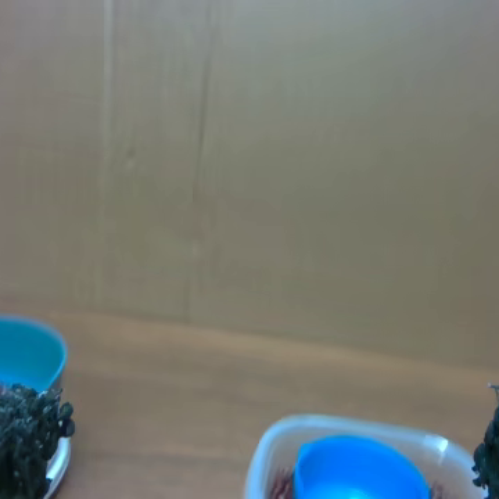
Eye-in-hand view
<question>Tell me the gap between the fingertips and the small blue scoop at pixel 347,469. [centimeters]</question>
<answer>27.3</answer>
